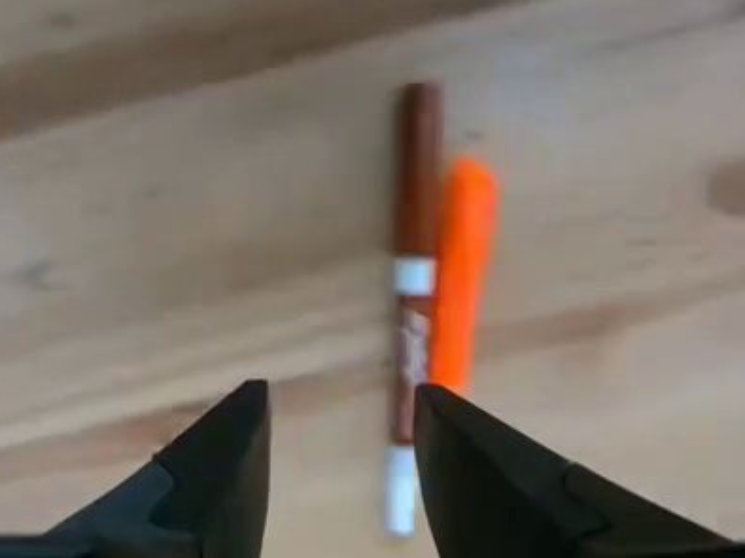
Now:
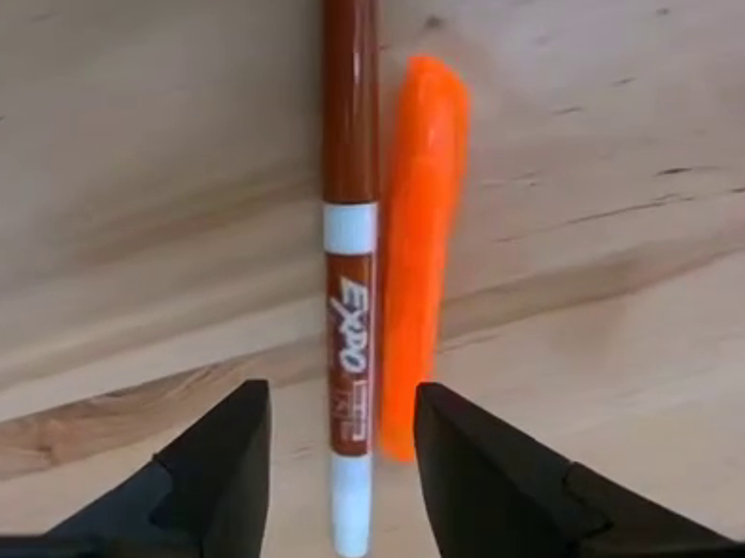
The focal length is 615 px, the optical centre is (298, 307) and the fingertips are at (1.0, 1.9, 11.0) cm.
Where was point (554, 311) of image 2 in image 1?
[559, 344]
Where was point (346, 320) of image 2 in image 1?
[413, 343]
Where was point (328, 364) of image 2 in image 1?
[392, 377]
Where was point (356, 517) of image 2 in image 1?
[404, 496]
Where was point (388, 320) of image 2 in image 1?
[437, 345]
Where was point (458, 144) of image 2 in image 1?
[489, 219]
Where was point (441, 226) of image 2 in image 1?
[475, 276]
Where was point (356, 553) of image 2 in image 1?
[405, 529]
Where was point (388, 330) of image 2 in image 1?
[436, 352]
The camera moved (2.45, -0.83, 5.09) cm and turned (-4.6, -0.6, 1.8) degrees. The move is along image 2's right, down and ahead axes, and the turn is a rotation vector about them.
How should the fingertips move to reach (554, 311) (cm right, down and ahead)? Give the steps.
Match in image 1: (559, 344)
Lens distortion: small
With the camera's turn undone = (559, 344) rotated by (4.6, 0.6, -1.8) degrees = (567, 286)
Disparity in y = 286 − 311 = -25 px
Pixels from centre = 286 − 307 = -21 px
Depth = (focal length × move down − pixels from centre × move ahead) ÷ disparity = (615 × (-0.83) − (-21) × 5.09) ÷ (-25) = (-510.45 − (-106.89)) ÷ (-25) = -403.56 ÷ (-25) = 16.1 cm
Right of the camera = (x − centre x) × depth ÷ focal length = (554 − 298) × 16.1 ÷ 615 = 6.7 cm
Down from the camera = (y − centre y) × depth ÷ focal length = (311 − 307) × 16.1 ÷ 615 = 0.1 cm
From the fingertips = (right, down, depth) − fingertips = (6.7, 0.1, 16.1) − (1.0, 1.9, 11.0) = (5.7, -1.8, 5.1) cm
Between the fingers? no
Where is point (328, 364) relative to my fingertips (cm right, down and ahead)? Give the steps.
Match in image 1: (392, 377)
Lens distortion: small
With the camera's turn undone = (392, 377) rotated by (4.6, 0.6, -1.8) degrees = (399, 324)
Disparity in x = 399 − 328 = 71 px
Pixels from centre = 399 − 298 = 101 px
Depth = (focal length × move right − pixels from centre × move ahead) ÷ disparity = (615 × 2.45 − 101 × 5.09) ÷ 71 = (1506.75 − 514.09) ÷ 71 = 992.66 ÷ 71 = 14.0 cm
Right of the camera = (x − centre x) × depth ÷ focal length = (328 − 298) × 14.0 ÷ 615 = 0.7 cm
Down from the camera = (y − centre y) × depth ÷ focal length = (364 − 307) × 14.0 ÷ 615 = 1.3 cm
From the fingertips = (right, down, depth) − fingertips = (0.7, 1.3, 14.0) − (1.0, 1.9, 11.0) = (-0.3, -0.6, 3.0) cm
Between the fingers? no
